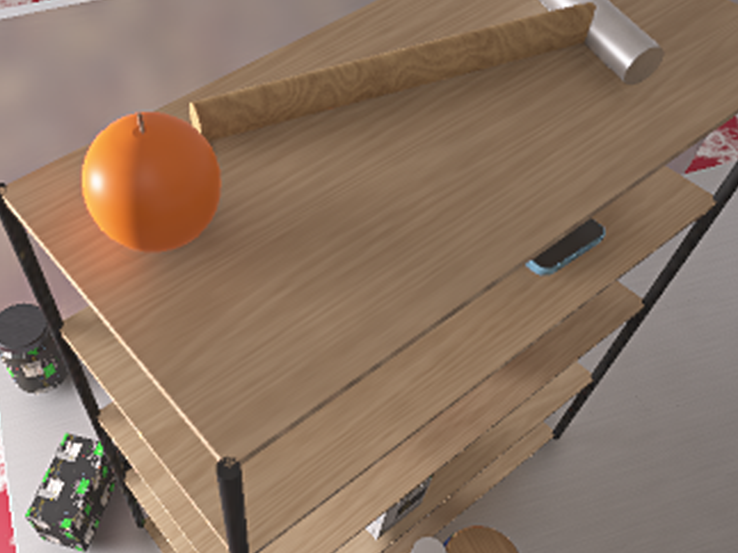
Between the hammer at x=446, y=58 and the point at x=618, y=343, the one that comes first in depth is the hammer at x=446, y=58.
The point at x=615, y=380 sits 1069mm from the camera.
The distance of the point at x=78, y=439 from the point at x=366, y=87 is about 584mm.
